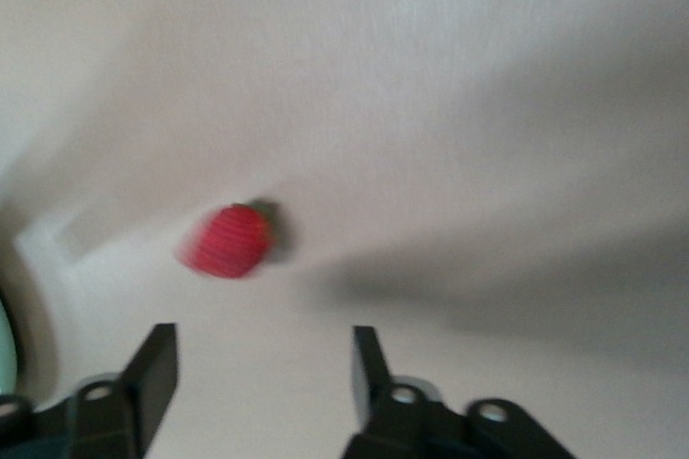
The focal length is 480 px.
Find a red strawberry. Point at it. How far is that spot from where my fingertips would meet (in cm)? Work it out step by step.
Where the fingertips would meet: at (267, 348), depth ≈ 16.4 cm
Red strawberry: at (236, 238), depth ≈ 20.2 cm
Forward = object depth - fingertip depth = 20.2 - 16.4 = 3.8 cm
Right of the fingertips ≈ -1.5 cm
Down from the fingertips ≈ -3.3 cm
Total distance = sqrt(forward^2 + right^2 + down^2) = sqrt(3.8^2 + (-1.5)^2 + (-3.3)^2) = 5.3 cm
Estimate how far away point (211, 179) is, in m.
0.229
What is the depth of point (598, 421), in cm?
16.5
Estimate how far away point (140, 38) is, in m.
0.227
